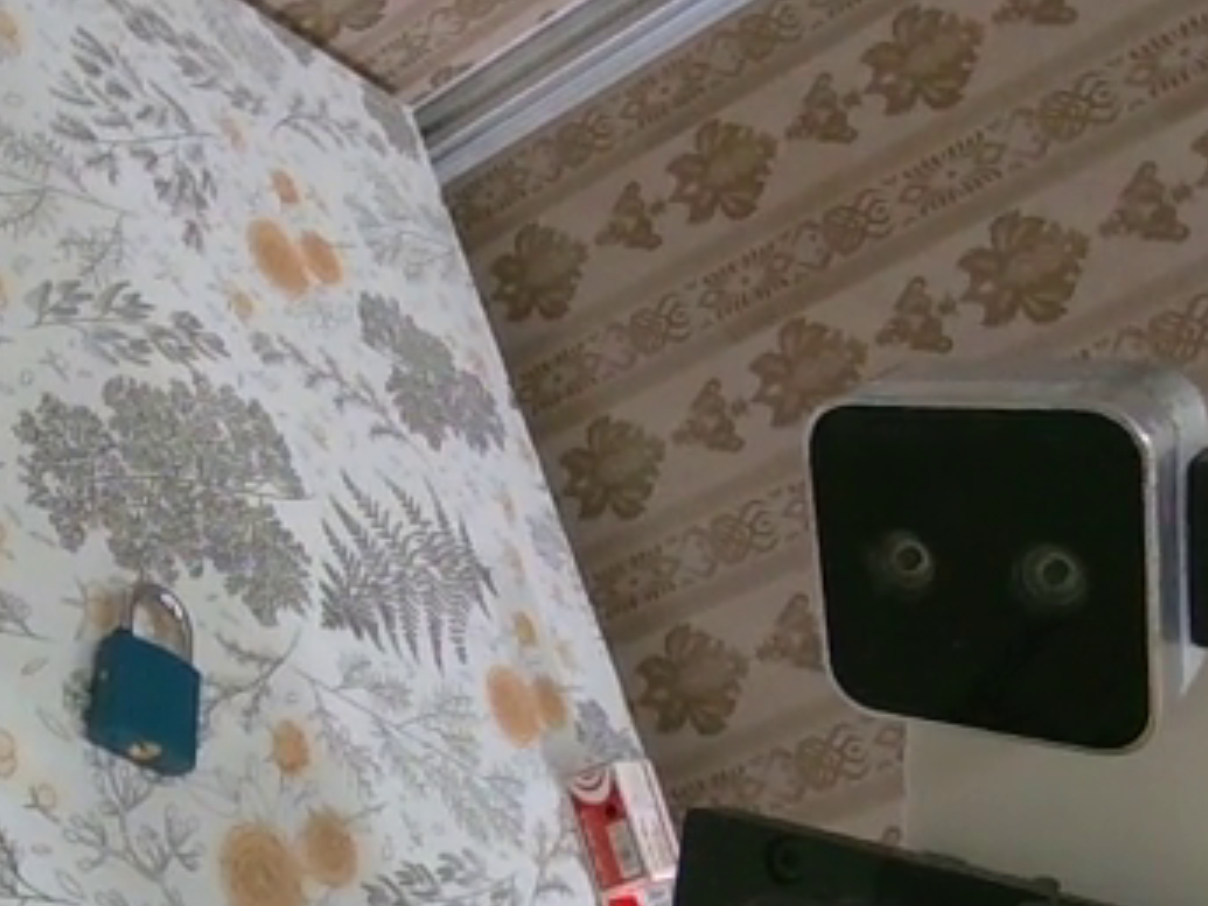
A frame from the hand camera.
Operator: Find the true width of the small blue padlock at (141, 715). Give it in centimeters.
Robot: Around 3.4 centimeters across.
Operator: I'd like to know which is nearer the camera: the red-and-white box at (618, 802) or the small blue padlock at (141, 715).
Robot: Going with the small blue padlock.
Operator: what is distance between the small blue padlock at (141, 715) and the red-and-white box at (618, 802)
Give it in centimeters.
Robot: About 29.0 centimeters apart.
